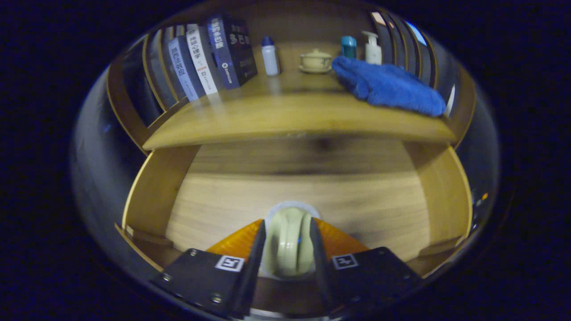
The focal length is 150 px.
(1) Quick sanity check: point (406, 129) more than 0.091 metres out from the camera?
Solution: yes
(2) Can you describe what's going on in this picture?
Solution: A gripper with orange and black fingers is reaching into a light wooden shelf unit, around a pale green object on the lower level. The shelf above holds books, a few bottles, a small lidded pot and some blue cloth. The view is strongly curved, with dark edges around it.
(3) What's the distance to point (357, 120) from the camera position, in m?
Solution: About 0.142 metres.
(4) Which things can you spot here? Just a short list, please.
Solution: Books, bottles, a lidded pot, a blue cloth, a pale green object, wooden shelves and a gripper.
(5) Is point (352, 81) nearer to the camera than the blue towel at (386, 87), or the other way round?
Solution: Pretty sure it's the blue towel at (386, 87).
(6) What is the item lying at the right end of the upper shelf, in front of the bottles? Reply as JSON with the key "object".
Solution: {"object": "blue towel"}
